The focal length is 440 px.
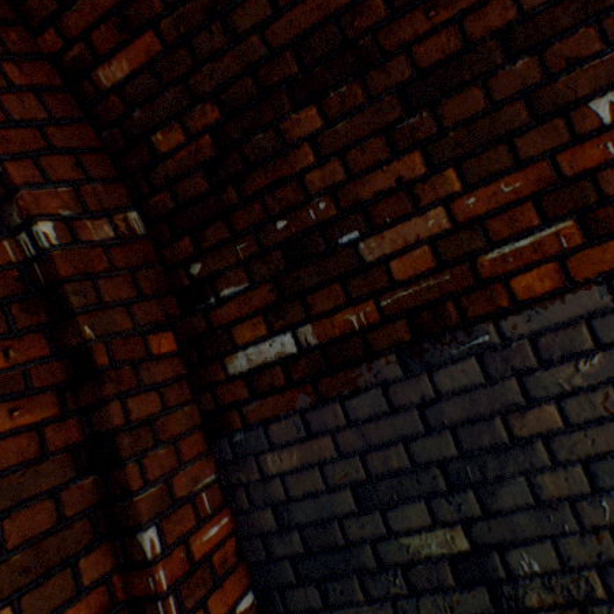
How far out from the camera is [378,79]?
4.20ft

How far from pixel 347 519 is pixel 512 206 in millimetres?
1133

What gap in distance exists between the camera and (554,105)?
1126 mm

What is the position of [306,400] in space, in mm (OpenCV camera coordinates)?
(4, 314, 1532)

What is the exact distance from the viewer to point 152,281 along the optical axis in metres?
1.63

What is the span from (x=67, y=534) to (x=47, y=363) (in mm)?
479

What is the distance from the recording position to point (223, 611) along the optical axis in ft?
4.79

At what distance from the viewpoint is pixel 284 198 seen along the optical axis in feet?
4.81

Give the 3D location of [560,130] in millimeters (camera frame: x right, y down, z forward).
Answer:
(707, -494, 1132)

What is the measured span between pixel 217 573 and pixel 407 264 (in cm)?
116

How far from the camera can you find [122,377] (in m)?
1.43

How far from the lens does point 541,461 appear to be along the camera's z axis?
1245mm

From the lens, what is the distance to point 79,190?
1.49 meters

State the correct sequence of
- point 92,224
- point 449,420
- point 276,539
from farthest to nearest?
point 276,539 > point 92,224 > point 449,420

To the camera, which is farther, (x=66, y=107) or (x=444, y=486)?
(x=66, y=107)

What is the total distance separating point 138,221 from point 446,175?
113cm

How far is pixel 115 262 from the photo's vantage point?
4.99ft

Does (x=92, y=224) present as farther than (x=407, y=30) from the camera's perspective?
Yes

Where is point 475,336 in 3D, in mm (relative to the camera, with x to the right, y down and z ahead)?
(511, 84, 1288)

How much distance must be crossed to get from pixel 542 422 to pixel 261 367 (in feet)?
3.00

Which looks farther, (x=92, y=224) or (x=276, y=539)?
(x=276, y=539)

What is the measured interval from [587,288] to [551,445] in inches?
18.0

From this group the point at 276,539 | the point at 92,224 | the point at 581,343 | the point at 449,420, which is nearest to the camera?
the point at 581,343
